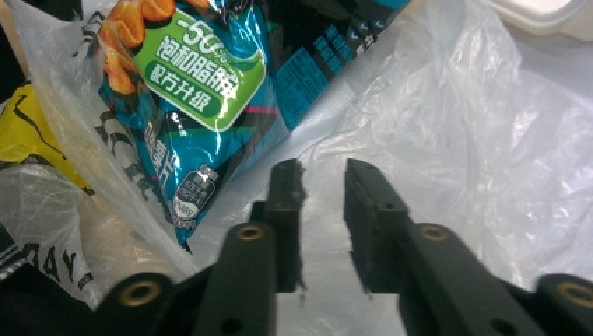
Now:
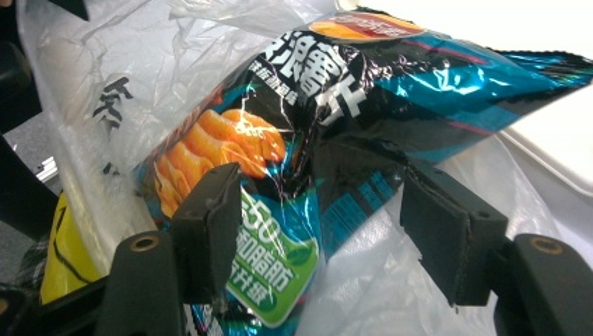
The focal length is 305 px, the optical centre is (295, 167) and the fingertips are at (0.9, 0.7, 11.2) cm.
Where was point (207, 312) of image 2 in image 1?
[152, 136]
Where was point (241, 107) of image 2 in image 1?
out of view
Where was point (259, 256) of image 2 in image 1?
[200, 67]
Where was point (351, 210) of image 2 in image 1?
[309, 69]
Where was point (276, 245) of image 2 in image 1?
[217, 54]
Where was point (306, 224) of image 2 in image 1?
[250, 36]
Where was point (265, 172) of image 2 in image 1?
[208, 3]
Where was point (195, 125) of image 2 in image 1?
out of view
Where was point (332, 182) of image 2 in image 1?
[282, 28]
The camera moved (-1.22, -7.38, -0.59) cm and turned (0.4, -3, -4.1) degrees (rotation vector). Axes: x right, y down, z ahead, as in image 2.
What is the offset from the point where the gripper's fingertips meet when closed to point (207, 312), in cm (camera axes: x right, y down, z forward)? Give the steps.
Same point in image 1: (152, 136)
Lens distortion: small
With the camera's turn undone = (152, 136) rotated by (-0.4, 3, 4.1) degrees = (174, 129)
Disparity in y = 129 - 312 = -183 px
Pixels from centre = 129 - 167 = -38 px
Depth = (focal length * move down - pixels from centre * move ahead) / disparity = (305 * (-7.38) - (-38) * (-0.59)) / (-183) = (-2250.9 - 22.42) / (-183) = -2273.32 / (-183) = 12.4 cm
Right of the camera = (x - centre x) * depth / focal length = (207 - 295) * 12.4 / 305 = -3.6 cm
Down from the camera = (y - centre y) * depth / focal length = (312 - 167) * 12.4 / 305 = 5.9 cm
From the fingertips = (right, down, depth) - fingertips = (-3.6, 5.9, 12.4) - (0.9, 0.7, 11.2) = (-4.5, 5.2, 1.2) cm
Would the fingertips close on that exact spot? no
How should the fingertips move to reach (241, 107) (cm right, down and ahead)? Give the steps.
Same point in image 1: out of view, so can't triangulate
Estimated depth ≈ 14.2 cm
Right of the camera = (x - centre x) * depth / focal length = (241 - 295) * 14.2 / 305 = -2.5 cm
Down from the camera = (y - centre y) * depth / focal length = (107 - 167) * 14.2 / 305 = -2.8 cm
From the fingertips = (right, down, depth) - fingertips = (-2.5, -2.8, 14.2) - (0.9, 0.7, 11.2) = (-3.4, -3.5, 3.0) cm
Would the fingertips close on that exact spot? no
